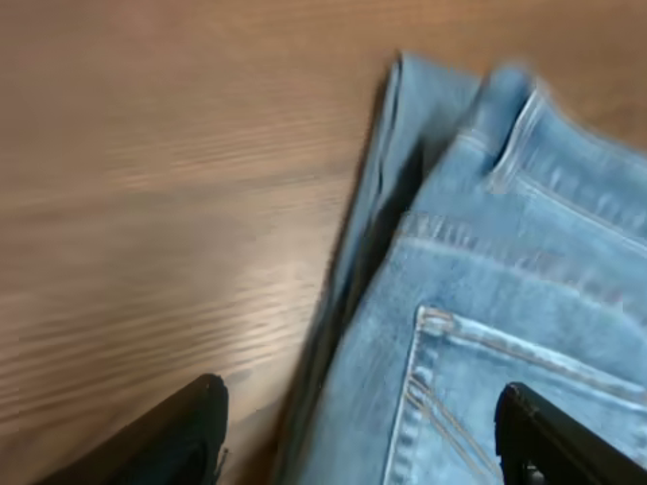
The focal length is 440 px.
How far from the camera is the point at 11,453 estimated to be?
7.10 inches

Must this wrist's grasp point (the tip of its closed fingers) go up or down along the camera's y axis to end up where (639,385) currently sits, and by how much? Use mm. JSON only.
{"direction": "down", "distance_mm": 41}

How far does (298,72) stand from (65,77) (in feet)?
0.37

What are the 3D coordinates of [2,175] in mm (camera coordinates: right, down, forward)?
(-139, -29, 202)

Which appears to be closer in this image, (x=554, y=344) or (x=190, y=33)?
(x=554, y=344)

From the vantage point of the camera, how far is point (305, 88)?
0.24m

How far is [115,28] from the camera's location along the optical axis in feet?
0.75

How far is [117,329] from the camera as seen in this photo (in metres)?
0.20

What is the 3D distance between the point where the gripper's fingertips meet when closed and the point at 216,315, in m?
0.13

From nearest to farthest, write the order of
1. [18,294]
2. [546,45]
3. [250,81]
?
[18,294] → [250,81] → [546,45]

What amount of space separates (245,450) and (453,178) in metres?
0.16

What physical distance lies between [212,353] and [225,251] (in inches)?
1.88

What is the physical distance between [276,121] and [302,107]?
0.057ft

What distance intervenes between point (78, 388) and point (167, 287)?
0.05m

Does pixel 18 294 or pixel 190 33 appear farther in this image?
pixel 190 33

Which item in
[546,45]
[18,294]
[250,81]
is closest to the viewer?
[18,294]

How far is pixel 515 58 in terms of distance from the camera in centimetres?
28.3

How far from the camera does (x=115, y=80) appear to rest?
222mm

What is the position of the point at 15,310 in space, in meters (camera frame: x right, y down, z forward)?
(-0.126, 0.028, 0.192)

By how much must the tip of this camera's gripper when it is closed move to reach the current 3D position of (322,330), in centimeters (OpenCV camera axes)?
(-0.8, 0.9, 12.1)

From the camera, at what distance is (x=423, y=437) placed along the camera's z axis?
19.0 centimetres

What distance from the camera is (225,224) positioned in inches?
8.58

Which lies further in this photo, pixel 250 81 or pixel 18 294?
pixel 250 81

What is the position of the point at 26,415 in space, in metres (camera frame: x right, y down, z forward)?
(-0.117, 0.069, 0.184)

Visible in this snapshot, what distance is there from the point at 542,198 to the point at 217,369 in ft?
0.62

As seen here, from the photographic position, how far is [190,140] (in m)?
0.22

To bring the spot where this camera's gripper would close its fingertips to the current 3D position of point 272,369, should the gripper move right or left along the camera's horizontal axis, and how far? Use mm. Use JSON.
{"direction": "left", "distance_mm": 31}
